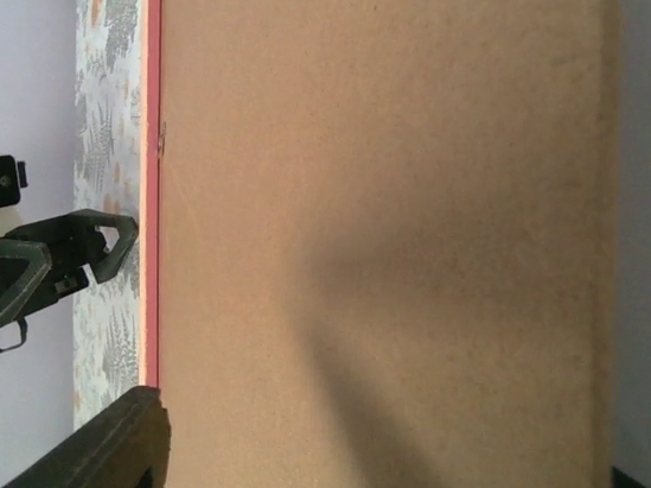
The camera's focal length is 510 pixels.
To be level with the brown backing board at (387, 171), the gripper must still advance 7 cm.
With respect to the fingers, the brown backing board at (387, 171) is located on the right.
